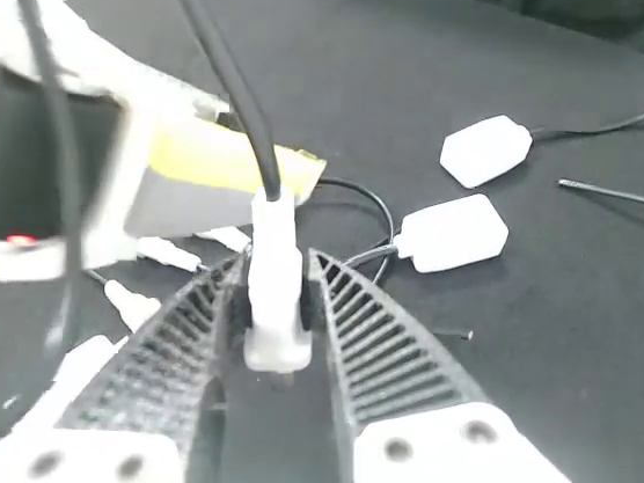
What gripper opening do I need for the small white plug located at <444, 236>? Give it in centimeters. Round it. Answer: Looks like 3 cm.
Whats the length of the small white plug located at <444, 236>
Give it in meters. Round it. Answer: 0.06 m, roughly.
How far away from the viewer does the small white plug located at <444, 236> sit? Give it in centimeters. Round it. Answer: The depth is 27 cm.
